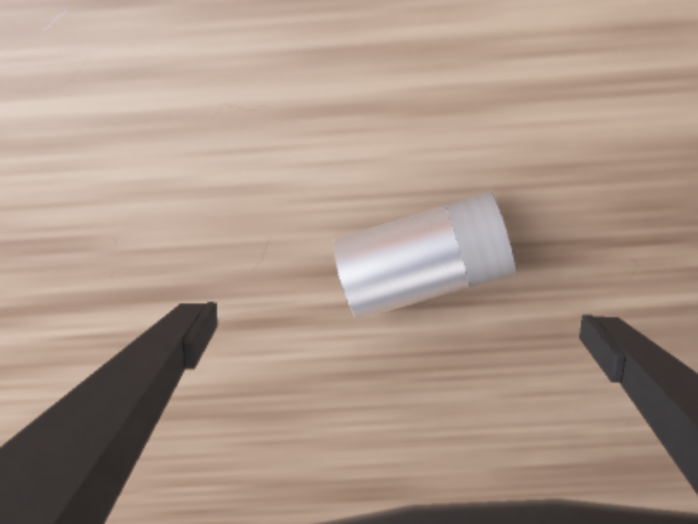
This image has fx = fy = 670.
Tell me the distance from the viewpoint to the battery seen at column 424, row 255. Roughly is fine.
about 7 inches
The spot at column 102, row 19 and the battery seen at column 424, row 255: distance? Roughly is fine.
about 5 inches
how far away is the spot at column 617, row 102 from the camera in this shot
Roughly is fine.
about 8 inches
